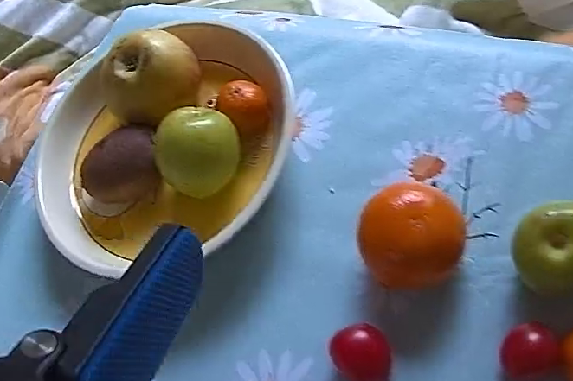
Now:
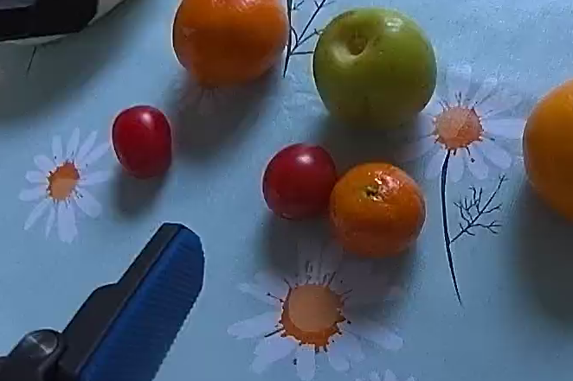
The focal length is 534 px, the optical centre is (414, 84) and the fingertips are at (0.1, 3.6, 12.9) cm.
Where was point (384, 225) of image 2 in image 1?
out of view
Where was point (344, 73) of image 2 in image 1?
[558, 266]
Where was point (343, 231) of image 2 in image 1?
out of view
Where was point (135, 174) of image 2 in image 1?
out of view
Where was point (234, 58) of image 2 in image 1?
[433, 265]
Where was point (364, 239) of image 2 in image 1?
out of view
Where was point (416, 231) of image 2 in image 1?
out of view
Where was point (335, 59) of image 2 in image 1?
[547, 256]
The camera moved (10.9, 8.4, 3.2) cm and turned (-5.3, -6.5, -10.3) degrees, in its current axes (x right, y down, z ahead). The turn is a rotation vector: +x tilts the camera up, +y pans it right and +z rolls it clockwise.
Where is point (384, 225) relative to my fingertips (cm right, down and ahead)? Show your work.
In image 1: out of view, so can't triangulate
Depth ≈ 18.7 cm
Right of the camera ≈ -1.1 cm
Down from the camera ≈ 5.1 cm
From the fingertips = (right, down, depth) − fingertips = (-1.1, 5.1, 18.7) − (0.1, 3.6, 12.9) = (-1.2, 1.5, 5.8) cm
Between the fingers? no
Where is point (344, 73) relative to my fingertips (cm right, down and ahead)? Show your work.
In image 1: (558, 266)
Lens distortion: significant, but it mostly cancels in the depth
Without the rotation = (558, 266) rotated by (5.3, 6.5, 10.3) degrees = (588, 246)
Shift in x = 588 − 344 = 244 px
Pixels from centre = 588 − 414 = 174 px
Depth = (focal length × move right − pixels from centre × move ahead) ÷ shift = (534 × 10.9 − 174 × 3.2) ÷ 244 = (5820.6 − 556.8) ÷ 244 = 5263.8 ÷ 244 = 21.6 cm
Right of the camera = (x − centre x) × depth ÷ focal length = (344 − 414) × 21.6 ÷ 534 = -2.8 cm
Down from the camera = (y − centre y) × depth ÷ focal length = (73 − 84) × 21.6 ÷ 534 = -0.4 cm
From the fingertips = (right, down, depth) − fingertips = (-2.8, -0.4, 21.6) − (0.1, 3.6, 12.9) = (-2.9, -4.0, 8.7) cm
Between the fingers? no
